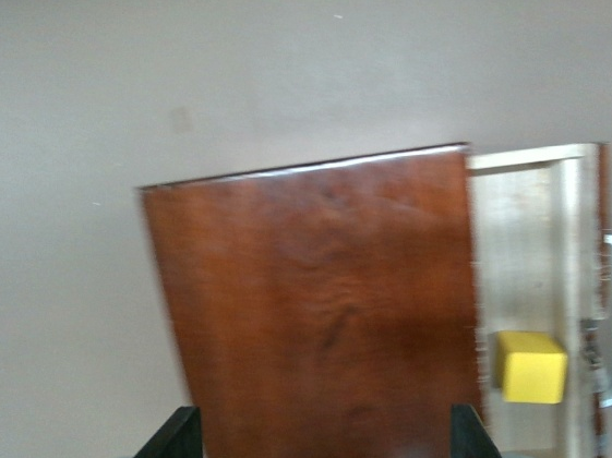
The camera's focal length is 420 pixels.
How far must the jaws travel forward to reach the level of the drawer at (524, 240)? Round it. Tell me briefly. 24 centimetres ahead.
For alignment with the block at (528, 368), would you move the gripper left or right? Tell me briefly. The answer is right.
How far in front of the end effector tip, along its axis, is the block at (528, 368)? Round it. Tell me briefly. It's 21 centimetres.
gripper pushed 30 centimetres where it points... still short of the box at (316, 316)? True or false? false
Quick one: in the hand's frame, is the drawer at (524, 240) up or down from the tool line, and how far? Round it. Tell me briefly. I'd say 6 centimetres up.
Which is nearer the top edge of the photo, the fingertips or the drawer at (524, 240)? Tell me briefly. The drawer at (524, 240) is closer to the top edge than the fingertips.
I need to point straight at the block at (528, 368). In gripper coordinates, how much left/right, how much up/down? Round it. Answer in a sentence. It's 17 centimetres right and 6 centimetres down in the gripper's frame.
